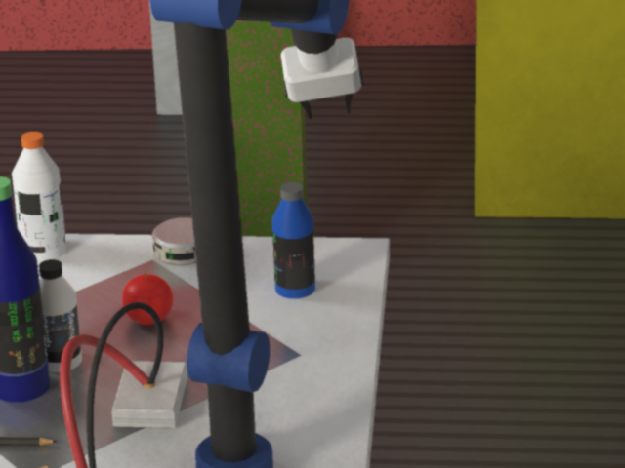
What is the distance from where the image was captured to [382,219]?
474.0cm

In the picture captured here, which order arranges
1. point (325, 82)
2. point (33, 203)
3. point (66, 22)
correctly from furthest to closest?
1. point (66, 22)
2. point (33, 203)
3. point (325, 82)

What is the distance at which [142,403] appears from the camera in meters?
2.822

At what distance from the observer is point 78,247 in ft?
10.596

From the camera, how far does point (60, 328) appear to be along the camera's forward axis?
2.907m

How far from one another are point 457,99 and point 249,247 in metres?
2.088

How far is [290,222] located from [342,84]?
0.315 meters

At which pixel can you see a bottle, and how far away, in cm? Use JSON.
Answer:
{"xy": [39, 199], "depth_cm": 314.6}

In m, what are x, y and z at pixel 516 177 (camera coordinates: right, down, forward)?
(0.426, -0.117, 4.680)

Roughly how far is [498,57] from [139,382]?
1870mm

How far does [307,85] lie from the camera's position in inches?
108.99

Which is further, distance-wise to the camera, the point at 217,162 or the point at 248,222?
the point at 248,222

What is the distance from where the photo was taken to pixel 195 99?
2.430 meters

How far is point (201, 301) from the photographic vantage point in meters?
2.591

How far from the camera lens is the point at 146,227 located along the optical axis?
473.9 centimetres

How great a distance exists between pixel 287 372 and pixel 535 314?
1540mm

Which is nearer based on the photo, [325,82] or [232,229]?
[232,229]

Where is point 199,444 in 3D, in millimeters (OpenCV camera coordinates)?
(-138, 257, 2730)
